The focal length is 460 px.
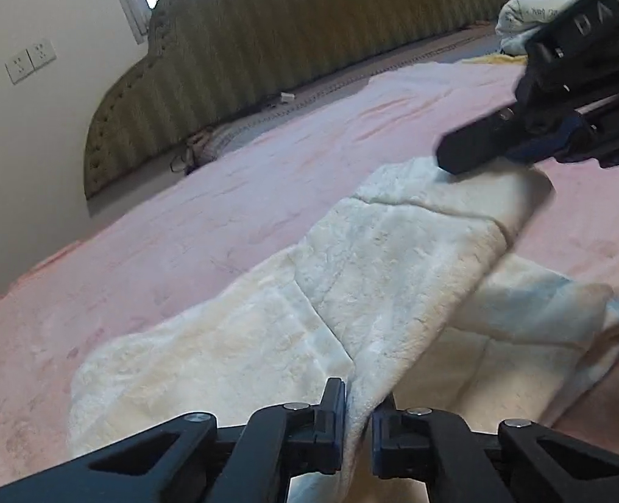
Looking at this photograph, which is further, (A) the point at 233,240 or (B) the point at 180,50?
(B) the point at 180,50

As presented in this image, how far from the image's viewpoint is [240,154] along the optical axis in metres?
0.761

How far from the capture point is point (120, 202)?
149.4 cm

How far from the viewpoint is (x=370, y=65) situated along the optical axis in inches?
65.67

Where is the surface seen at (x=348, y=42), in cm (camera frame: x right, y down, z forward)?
(13.5, -82.4, 165.5)

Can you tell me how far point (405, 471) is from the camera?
8.9cm

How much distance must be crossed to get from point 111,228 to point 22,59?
1.073m

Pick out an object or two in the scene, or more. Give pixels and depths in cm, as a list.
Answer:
- green padded headboard (295, 25): 155.2 cm
- pink bed cover (185, 214): 58.4 cm

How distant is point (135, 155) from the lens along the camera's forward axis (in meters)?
1.447

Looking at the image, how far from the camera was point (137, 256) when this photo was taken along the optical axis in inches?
20.30

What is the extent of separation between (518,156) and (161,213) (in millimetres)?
561

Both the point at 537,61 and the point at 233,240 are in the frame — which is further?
the point at 233,240

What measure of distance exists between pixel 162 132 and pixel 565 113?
1498 millimetres

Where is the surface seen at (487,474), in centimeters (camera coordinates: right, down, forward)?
(3.0, 3.9, 6.8)

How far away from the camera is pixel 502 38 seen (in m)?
1.023

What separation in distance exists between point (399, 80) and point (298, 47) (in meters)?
0.892

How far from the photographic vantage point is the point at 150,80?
1.409m

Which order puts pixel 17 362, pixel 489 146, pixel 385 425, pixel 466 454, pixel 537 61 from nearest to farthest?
pixel 466 454 → pixel 385 425 → pixel 537 61 → pixel 489 146 → pixel 17 362
